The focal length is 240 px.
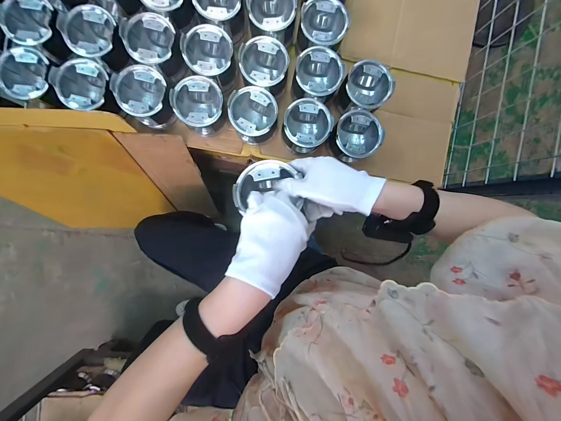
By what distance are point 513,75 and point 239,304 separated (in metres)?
0.69

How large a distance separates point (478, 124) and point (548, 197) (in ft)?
3.41

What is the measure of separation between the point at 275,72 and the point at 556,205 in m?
1.51

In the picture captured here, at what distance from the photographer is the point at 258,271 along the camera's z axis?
0.27 metres

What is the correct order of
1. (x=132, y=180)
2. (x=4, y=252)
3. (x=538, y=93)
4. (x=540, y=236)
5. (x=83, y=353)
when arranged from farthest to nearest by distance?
1. (x=4, y=252)
2. (x=83, y=353)
3. (x=132, y=180)
4. (x=538, y=93)
5. (x=540, y=236)

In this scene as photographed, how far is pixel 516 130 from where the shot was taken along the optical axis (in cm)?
47.0

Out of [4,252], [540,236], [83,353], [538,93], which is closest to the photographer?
[540,236]

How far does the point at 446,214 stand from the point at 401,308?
216 mm

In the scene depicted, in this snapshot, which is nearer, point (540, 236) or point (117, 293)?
point (540, 236)

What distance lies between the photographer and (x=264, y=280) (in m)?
0.27

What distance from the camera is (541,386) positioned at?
5.28 inches

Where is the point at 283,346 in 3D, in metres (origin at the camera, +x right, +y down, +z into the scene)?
(0.003, 0.145, 0.257)

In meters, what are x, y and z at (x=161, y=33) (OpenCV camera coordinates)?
(-0.244, -0.362, 0.493)

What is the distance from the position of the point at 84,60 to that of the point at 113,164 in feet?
0.77

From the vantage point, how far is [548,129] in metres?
0.41

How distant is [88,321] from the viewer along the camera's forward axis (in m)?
1.21

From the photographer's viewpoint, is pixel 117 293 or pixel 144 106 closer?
pixel 144 106

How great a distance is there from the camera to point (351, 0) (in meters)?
0.60

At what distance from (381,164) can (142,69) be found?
55.1 cm

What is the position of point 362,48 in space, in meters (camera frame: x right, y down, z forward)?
(0.202, -0.397, 0.591)

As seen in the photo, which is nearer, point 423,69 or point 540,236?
point 540,236

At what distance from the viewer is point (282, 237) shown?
28.5 centimetres

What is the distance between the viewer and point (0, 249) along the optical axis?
1.05m
